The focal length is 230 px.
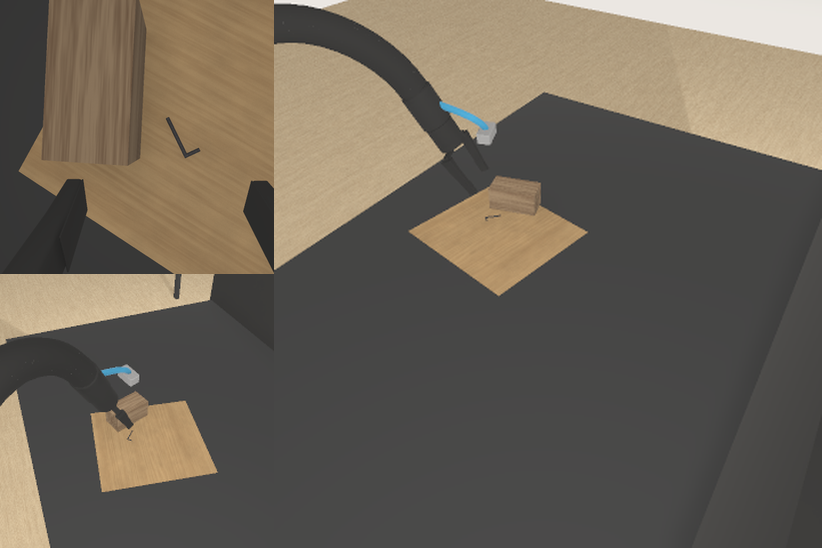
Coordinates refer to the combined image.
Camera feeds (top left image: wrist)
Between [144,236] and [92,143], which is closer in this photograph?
[92,143]

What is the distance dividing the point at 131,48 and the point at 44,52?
11.0cm

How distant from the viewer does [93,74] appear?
15.3cm

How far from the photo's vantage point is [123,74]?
0.150 metres

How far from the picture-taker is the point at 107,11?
0.152 metres

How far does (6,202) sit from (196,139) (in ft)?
0.609

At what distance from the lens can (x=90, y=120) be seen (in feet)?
0.502

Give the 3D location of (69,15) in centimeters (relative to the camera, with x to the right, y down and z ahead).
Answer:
(-4.5, -8.0, 15.6)

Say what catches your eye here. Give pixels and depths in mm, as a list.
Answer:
- block [94,82]: 153 mm
- hex key [179,141]: 196 mm

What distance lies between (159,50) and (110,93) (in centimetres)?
7.9

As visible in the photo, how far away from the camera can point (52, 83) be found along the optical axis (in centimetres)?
15.7

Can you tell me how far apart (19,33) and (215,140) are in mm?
205

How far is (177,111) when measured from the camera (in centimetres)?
20.0

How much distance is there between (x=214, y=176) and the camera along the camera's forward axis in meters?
0.195

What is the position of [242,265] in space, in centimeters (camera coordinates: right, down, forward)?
(8.7, 10.6, 19.1)

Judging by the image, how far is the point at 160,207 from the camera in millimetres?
202

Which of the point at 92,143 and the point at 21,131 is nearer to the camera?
the point at 92,143
